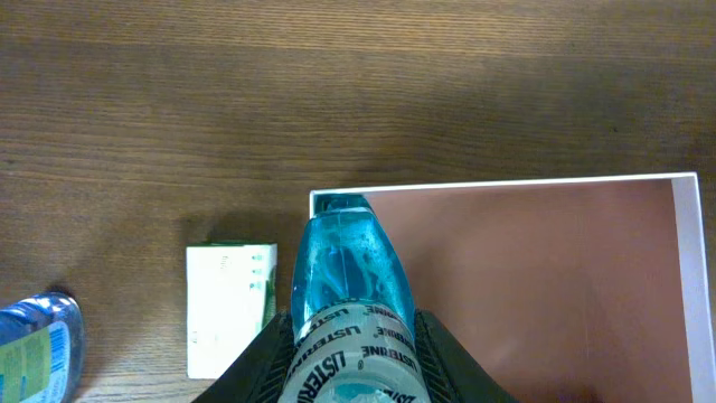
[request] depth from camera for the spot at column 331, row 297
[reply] 9.8 cm.
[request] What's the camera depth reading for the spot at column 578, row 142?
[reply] 27.2 cm.
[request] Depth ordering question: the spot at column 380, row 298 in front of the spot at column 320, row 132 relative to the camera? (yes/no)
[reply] Yes.
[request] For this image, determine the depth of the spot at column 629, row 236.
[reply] 26.6 cm.
